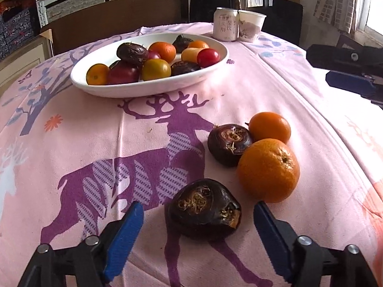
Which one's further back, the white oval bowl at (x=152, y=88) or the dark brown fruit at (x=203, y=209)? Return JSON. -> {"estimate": "white oval bowl"}
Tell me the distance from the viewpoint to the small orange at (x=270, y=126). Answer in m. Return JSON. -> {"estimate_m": 0.149}
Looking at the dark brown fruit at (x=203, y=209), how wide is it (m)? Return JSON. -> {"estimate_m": 0.043}
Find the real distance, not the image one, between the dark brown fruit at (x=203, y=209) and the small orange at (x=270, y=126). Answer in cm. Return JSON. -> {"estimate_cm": 9.2}
